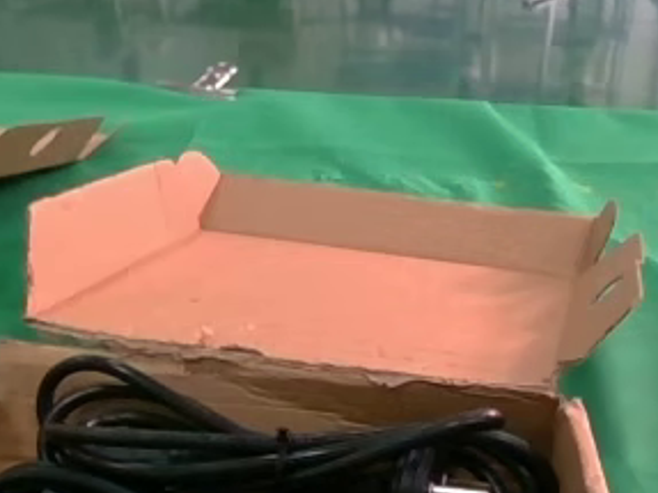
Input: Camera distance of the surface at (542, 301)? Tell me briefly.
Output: Depth: 18.2 inches.
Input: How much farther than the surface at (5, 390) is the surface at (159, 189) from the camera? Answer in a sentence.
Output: The gap is 5.4 inches.
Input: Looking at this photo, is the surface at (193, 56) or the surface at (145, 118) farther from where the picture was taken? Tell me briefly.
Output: Probably the surface at (193, 56).
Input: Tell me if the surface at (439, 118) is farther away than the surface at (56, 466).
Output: Yes
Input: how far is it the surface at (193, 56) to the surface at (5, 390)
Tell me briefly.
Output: 113.8 inches
